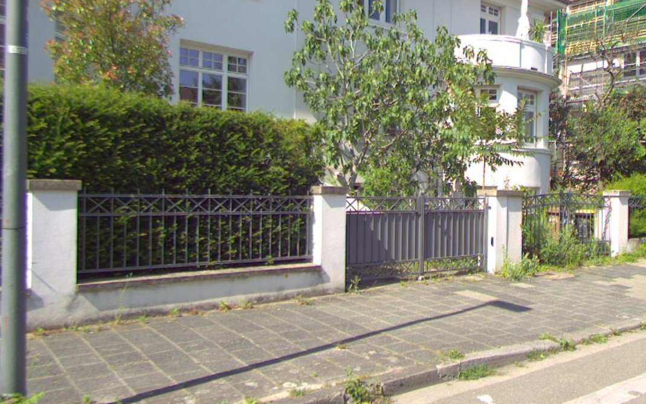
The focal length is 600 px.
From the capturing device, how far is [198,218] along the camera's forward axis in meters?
7.31

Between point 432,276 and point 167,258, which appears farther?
point 432,276

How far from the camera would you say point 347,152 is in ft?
53.5

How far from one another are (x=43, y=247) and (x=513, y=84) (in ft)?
48.6

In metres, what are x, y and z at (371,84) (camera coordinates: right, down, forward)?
(1.00, -2.27, 12.04)

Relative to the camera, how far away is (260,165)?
25.5 ft

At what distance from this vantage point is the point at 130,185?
6.92 metres

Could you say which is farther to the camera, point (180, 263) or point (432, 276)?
point (432, 276)

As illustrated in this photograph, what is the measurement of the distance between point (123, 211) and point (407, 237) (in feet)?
13.0

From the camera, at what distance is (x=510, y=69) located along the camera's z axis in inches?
687

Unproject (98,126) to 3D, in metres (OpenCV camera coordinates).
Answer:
(-2.30, -0.76, 6.62)

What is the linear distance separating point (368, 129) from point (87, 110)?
26.4 ft

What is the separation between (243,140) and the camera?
7.59 meters

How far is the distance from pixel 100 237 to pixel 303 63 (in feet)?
28.5

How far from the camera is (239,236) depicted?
7.61 m

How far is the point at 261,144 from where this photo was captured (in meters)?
7.70

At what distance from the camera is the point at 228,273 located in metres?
7.17

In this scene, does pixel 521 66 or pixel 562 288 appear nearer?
pixel 562 288

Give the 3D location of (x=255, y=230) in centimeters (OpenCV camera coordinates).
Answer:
(-84, 35, 785)

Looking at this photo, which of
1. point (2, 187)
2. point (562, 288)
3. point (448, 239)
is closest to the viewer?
point (2, 187)

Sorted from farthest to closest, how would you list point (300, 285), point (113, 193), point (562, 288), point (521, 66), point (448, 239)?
1. point (521, 66)
2. point (448, 239)
3. point (562, 288)
4. point (300, 285)
5. point (113, 193)

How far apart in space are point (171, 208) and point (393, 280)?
340 cm

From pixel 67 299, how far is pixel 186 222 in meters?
1.47
